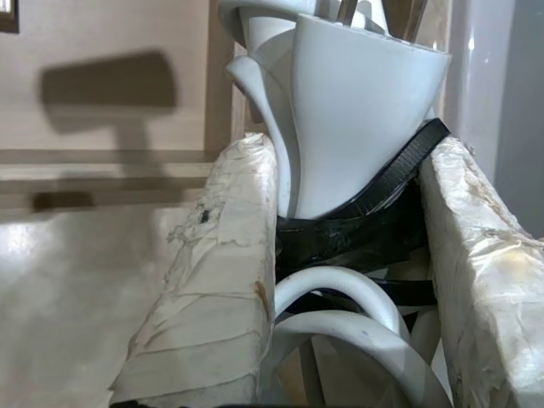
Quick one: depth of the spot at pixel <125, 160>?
727 millimeters

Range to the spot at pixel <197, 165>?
703 millimeters

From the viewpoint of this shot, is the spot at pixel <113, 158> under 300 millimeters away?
no

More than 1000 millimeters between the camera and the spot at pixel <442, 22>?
no

